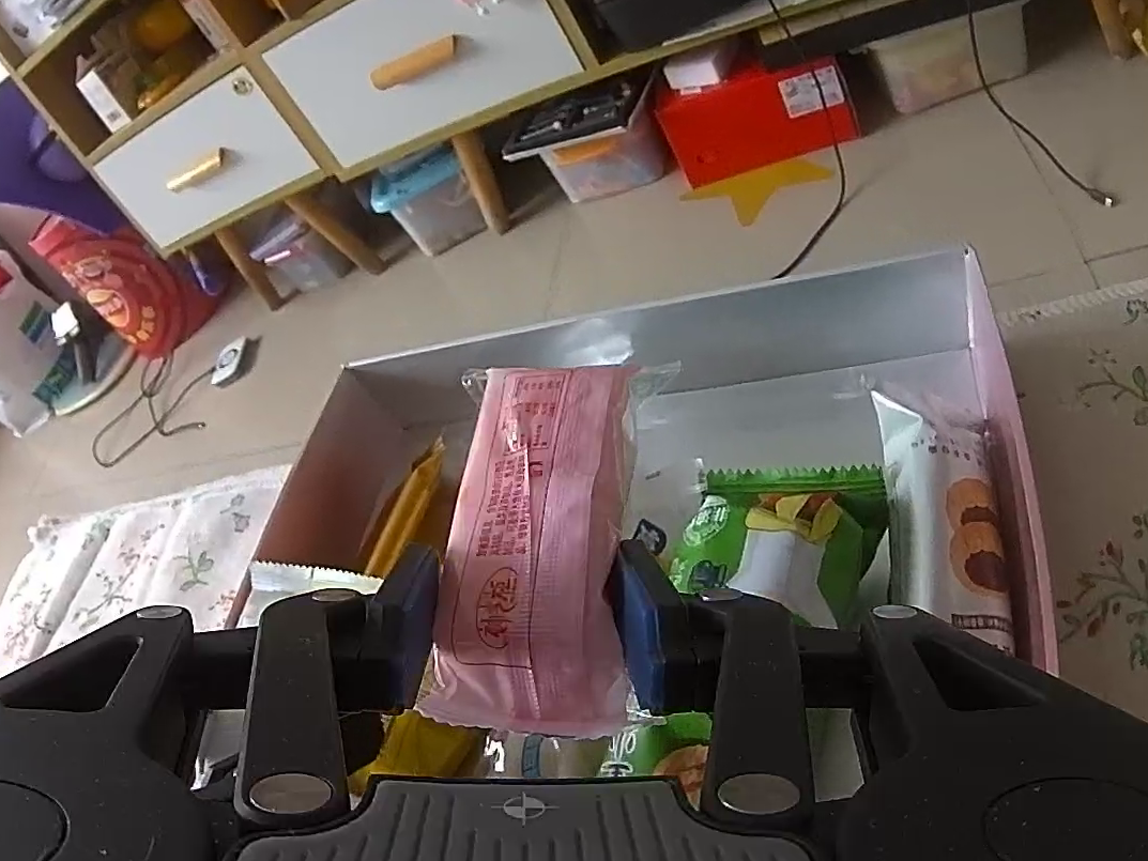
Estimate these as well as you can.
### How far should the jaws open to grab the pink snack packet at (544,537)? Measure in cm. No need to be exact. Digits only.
3

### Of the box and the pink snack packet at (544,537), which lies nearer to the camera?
pink snack packet

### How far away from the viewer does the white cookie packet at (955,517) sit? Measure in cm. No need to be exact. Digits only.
18

